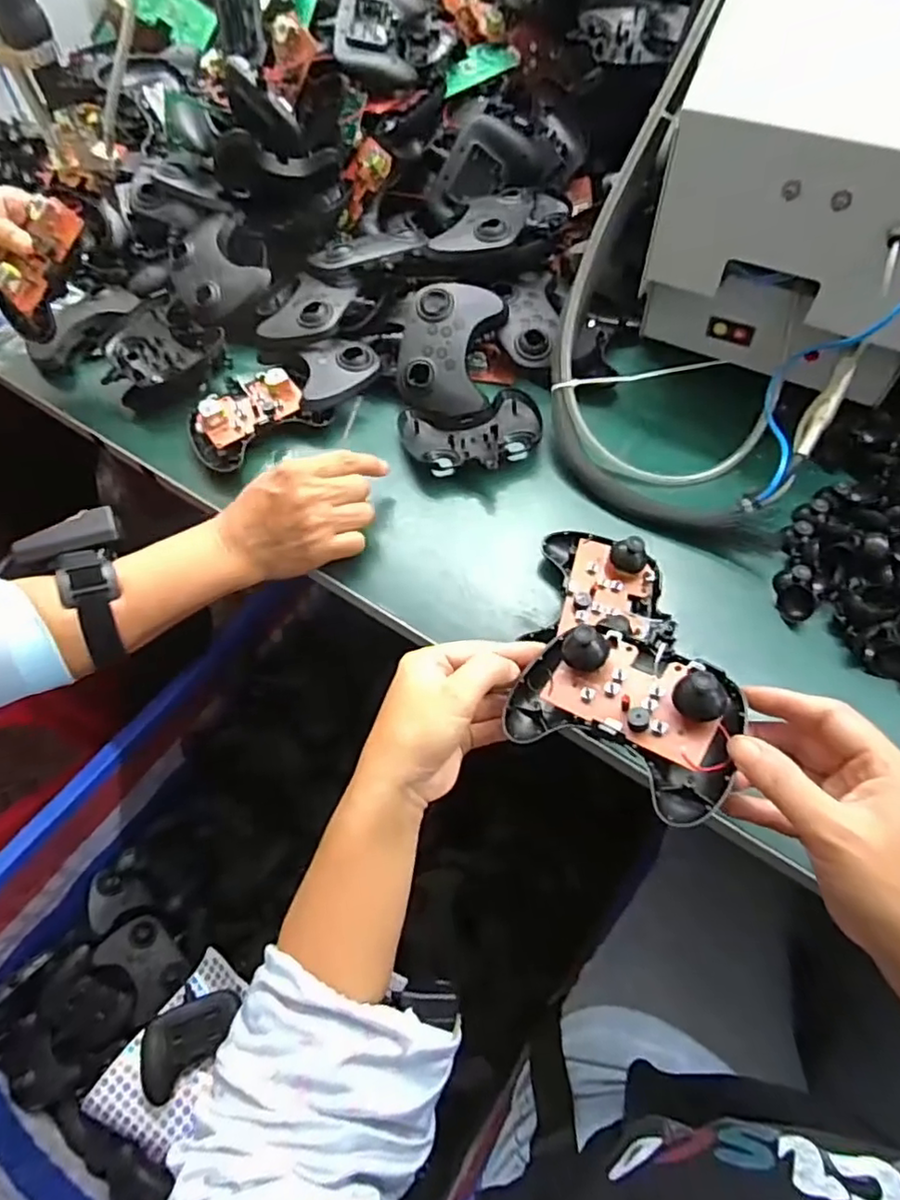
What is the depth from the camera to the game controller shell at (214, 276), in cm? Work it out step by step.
Opposite edges: (198, 223), (254, 306)
Physical size parallel to the image plane ≈ 10.1 cm
Apparent size = √((254 - 198)² + (306 - 223)²) = 100 px
Focal length ≈ 630 px
Depth = focal length × physical size / apparent size = 630 × 10.1 / 100 = 63.6 cm
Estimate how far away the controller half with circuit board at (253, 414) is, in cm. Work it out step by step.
Opposite edges: (191, 446), (302, 391)
Physical size parallel to the image plane ≈ 11.0 cm
Apparent size = √((302 - 191)² + (446 - 391)²) = 124 px
Depth = focal length × physical size / apparent size = 630 × 11.0 / 124 = 55.9 cm
